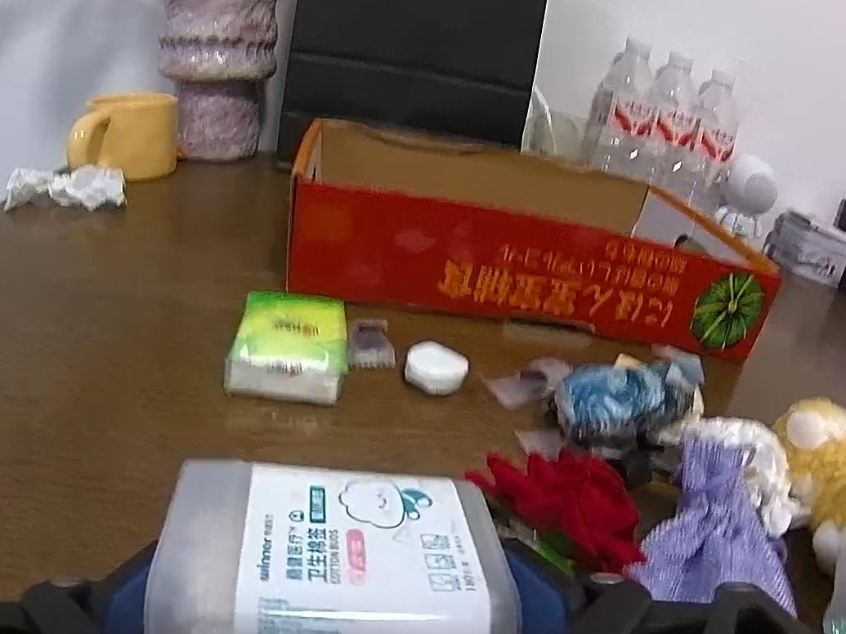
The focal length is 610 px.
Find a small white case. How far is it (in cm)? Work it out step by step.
Position in the image: (437, 366)
Edges: (406, 356), (463, 383)
Size in pixels = √((463 - 406)² + (383 - 356)²) = 63 px
True size ≈ 2.9 cm
Depth = focal length · true size / size in pixels = 610 · 2.9 / 63 = 28.1 cm
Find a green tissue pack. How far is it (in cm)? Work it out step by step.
Position in the image: (289, 343)
Edges: (233, 340), (347, 354)
Size in pixels = √((347 - 233)² + (354 - 340)²) = 115 px
True size ≈ 5.0 cm
Depth = focal length · true size / size in pixels = 610 · 5.0 / 115 = 26.5 cm
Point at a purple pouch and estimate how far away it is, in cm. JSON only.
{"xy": [710, 538], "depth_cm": 17.9}
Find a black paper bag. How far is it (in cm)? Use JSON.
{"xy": [414, 16], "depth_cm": 52.4}
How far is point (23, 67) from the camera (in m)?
0.659
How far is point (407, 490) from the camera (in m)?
0.145
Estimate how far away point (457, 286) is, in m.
0.341
